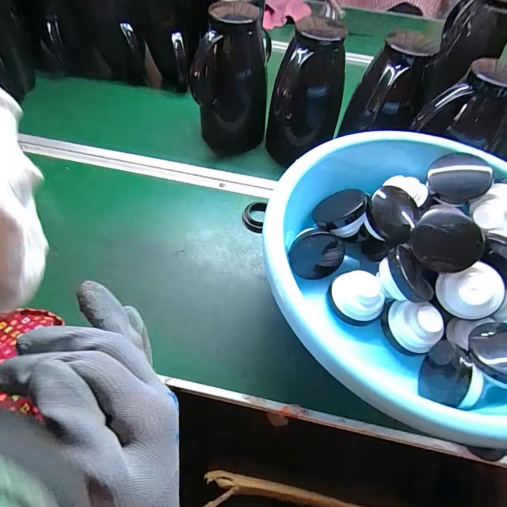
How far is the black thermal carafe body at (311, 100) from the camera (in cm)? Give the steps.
Edges: (318, 15), (287, 167)
Real span ≈ 25.4 cm
Span in pixels = √((318 - 287)² + (167 - 15)²) = 155 px
Focal length ≈ 330 px
Distance = focal length × real span / span in pixels = 330 × 25.4 / 155 = 54.1 cm
